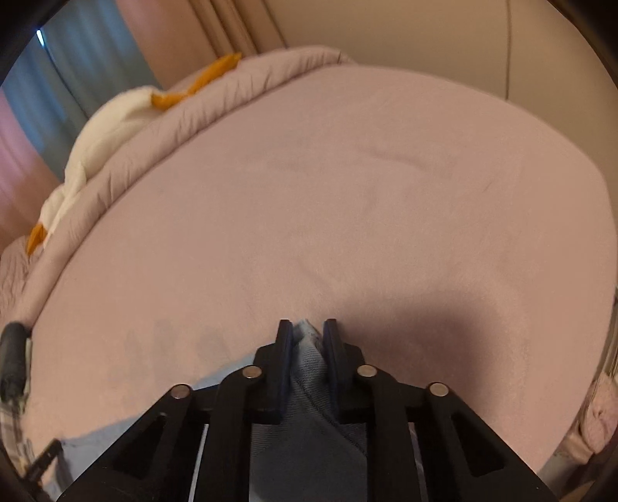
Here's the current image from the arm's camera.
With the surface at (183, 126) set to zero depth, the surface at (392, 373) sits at -29.8 centimetres.
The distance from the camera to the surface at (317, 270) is 14.4 centimetres.
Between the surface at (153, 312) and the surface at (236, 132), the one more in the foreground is the surface at (153, 312).
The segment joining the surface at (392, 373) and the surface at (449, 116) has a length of 26.3 centimetres.
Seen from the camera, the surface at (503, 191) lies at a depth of 12.9 centimetres.
